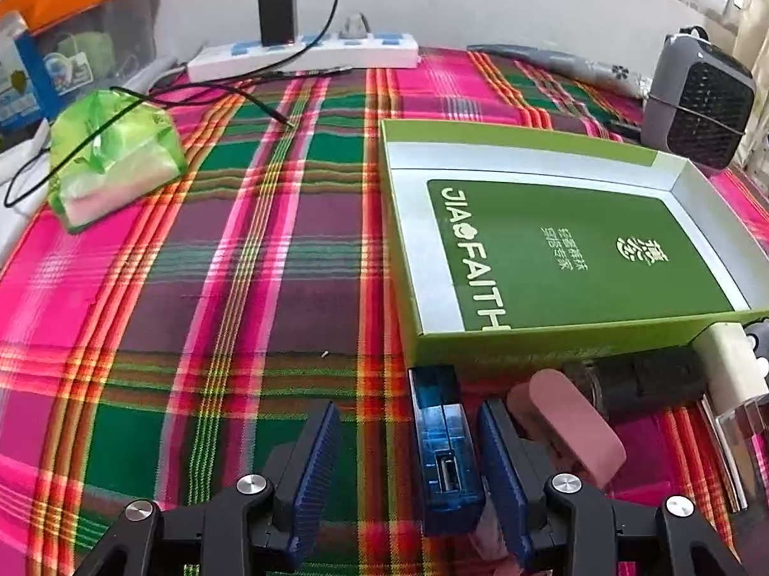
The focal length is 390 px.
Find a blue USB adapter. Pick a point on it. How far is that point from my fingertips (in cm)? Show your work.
Where the fingertips would meet: at (404, 410), depth ≈ 13.1 cm
Blue USB adapter: at (451, 493), depth ≈ 9.2 cm
Ahead = object depth - fingertip depth = 9.2 - 13.1 = -3.9 cm
Right of the fingertips ≈ 1.2 cm
Down from the fingertips ≈ 1.3 cm
Distance = √(ahead² + right² + down²) = √((-3.9)² + 1.2² + 1.3²) = 4.3 cm
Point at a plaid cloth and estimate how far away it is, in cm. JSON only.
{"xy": [141, 357], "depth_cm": 14.0}
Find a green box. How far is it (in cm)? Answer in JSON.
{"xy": [539, 248], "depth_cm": 19.5}
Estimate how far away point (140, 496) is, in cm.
10.6
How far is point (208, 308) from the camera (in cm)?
15.9
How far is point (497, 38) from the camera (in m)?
0.526
